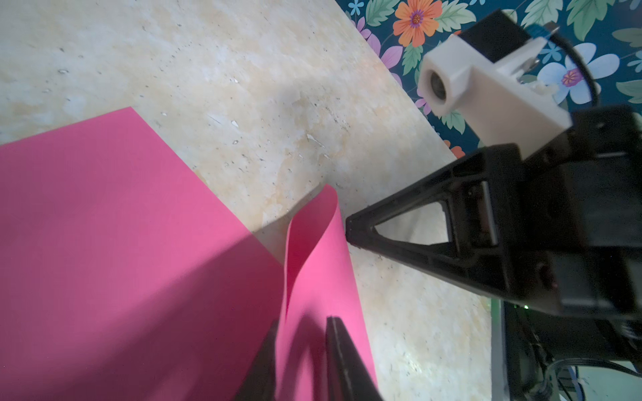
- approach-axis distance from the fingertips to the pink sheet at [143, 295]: 0.3 in
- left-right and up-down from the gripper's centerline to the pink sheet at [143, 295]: left by 2.9 in, up by 0.4 in
